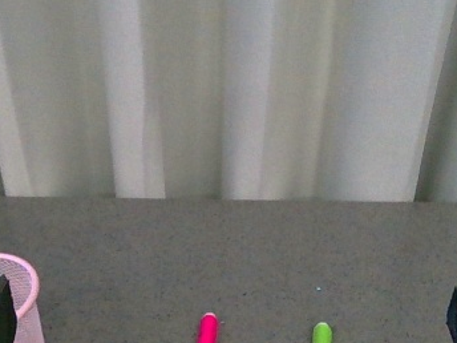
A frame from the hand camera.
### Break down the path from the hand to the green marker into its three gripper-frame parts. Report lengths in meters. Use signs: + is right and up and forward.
0.112, -0.270, 0.244

